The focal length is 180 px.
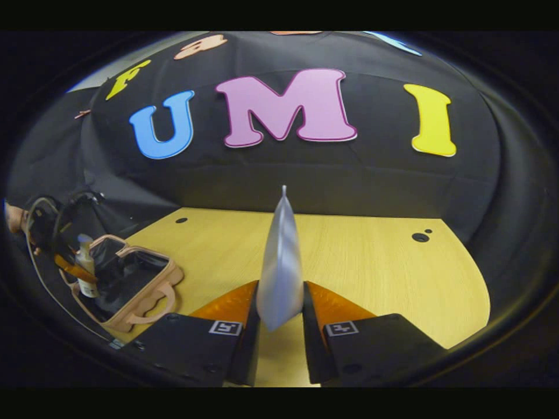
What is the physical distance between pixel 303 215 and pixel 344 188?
172mm

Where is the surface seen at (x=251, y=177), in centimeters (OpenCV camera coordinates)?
(-8.8, -11.7, 55.8)

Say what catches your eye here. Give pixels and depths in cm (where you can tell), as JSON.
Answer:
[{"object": "thin silver sachet", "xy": [280, 262]}, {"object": "suitcase", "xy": [161, 279], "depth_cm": 25.5}]

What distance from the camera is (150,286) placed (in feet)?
0.731

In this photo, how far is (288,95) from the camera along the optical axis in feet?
1.202

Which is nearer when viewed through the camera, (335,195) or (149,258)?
(149,258)

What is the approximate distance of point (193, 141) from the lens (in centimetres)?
49.7

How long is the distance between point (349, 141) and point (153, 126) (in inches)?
27.50

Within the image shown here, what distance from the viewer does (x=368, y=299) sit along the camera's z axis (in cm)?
25.0

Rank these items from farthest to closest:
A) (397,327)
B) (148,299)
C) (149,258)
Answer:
1. (149,258)
2. (148,299)
3. (397,327)

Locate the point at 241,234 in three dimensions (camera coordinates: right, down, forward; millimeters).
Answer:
(-111, 81, 509)

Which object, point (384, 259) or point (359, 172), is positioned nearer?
point (384, 259)

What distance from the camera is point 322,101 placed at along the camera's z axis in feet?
1.184

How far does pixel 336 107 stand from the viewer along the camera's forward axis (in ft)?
1.193

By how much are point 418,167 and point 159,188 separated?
1.013 m

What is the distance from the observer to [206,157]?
0.535 metres

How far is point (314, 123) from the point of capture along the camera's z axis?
1.338 feet

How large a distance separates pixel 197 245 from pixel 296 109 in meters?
0.517
